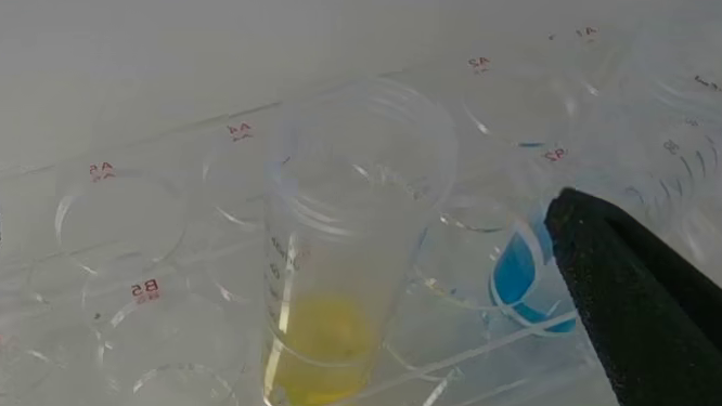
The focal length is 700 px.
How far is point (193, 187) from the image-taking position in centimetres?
25.4

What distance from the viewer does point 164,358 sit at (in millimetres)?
212

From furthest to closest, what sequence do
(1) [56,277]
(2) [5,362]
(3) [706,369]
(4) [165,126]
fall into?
(4) [165,126], (1) [56,277], (2) [5,362], (3) [706,369]

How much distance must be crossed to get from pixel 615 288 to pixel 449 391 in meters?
0.129

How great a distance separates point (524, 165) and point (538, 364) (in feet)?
0.266

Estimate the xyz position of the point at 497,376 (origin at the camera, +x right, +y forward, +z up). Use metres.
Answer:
(0.042, 0.233, -0.056)

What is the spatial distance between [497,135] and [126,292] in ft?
0.519

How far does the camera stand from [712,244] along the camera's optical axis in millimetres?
282

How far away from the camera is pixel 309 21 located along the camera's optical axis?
31.7 centimetres

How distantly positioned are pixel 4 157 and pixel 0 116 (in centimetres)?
2.1

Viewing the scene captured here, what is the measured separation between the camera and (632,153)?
0.517 feet

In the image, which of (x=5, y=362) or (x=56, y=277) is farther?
(x=56, y=277)

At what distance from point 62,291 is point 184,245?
0.045m

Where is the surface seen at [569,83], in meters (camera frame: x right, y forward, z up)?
(0.085, 0.320, 0.050)

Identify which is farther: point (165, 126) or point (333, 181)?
point (165, 126)

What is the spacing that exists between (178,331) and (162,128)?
3.52 inches

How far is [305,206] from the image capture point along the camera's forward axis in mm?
112

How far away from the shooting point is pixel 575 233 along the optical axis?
0.120 m

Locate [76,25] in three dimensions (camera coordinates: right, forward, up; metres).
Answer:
(-0.124, 0.292, 0.079)

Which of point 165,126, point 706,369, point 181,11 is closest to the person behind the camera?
point 706,369

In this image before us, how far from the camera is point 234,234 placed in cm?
24.4

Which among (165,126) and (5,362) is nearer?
(5,362)

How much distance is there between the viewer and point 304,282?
128mm
